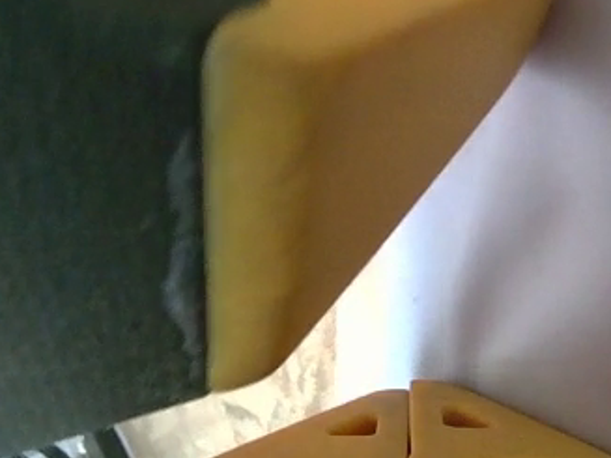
What is the depth value of the surface at (219, 307)? Answer in cm. Format: JSON
=> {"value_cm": 4.6}
What is the depth value of the surface at (271, 440)? Answer in cm. Format: JSON
=> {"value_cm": 8.1}
What is the depth value of the surface at (281, 40)? Answer in cm. Format: JSON
=> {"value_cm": 3.3}
What is the depth value of the surface at (40, 174)? Answer in cm. Format: JSON
=> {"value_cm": 3.5}
What is the depth value of the surface at (333, 421)? Answer in cm. Format: JSON
=> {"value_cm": 8.4}
What is the depth value of the surface at (324, 393)? Answer in cm. Format: JSON
=> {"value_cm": 14.7}
